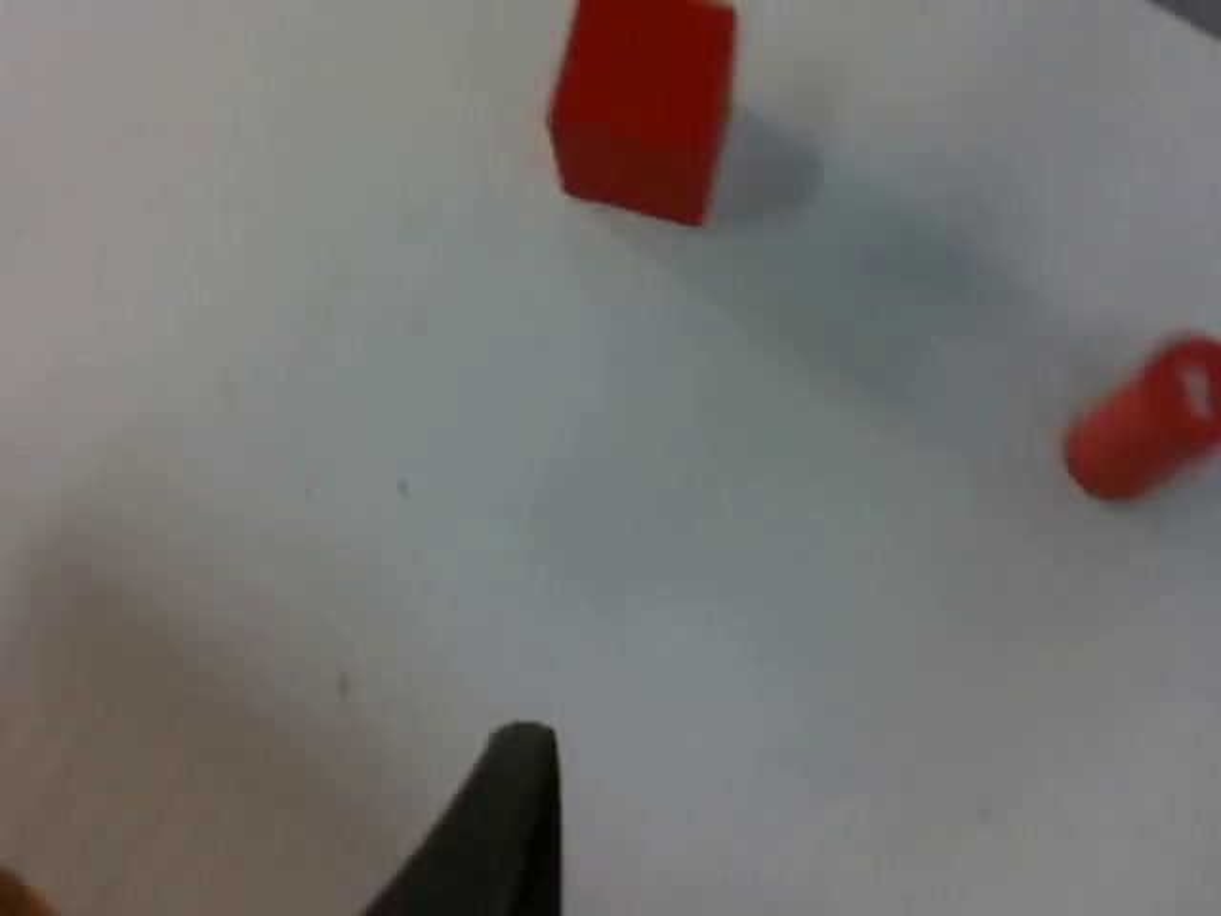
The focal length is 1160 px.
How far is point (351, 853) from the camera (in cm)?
34.3
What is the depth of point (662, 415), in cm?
37.3
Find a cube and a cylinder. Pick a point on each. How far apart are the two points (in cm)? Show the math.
Cube: pixel (643, 100), depth: about 34.5 cm
Cylinder: pixel (1143, 426), depth: about 31.7 cm
Offset in the image plane: about 16.6 cm
Depth offset = 34.5 - 31.7 = 2.8 cm
Distance = sqrt(offset in the image plane^2 + depth offset^2) = sqrt(16.6^2 + 2.8^2) = 16.8 cm
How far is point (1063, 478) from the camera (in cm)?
36.2
